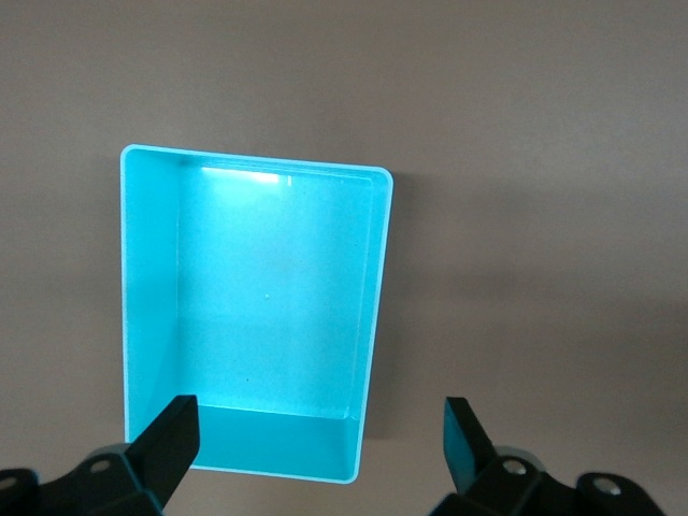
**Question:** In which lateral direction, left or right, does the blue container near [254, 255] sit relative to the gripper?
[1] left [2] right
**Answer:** 1

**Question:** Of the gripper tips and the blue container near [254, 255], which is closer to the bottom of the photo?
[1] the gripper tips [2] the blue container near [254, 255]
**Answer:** 1

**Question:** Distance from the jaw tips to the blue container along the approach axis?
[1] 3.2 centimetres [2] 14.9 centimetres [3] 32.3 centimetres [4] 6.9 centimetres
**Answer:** 3

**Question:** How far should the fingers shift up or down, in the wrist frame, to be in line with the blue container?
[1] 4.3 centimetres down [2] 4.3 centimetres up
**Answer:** 2

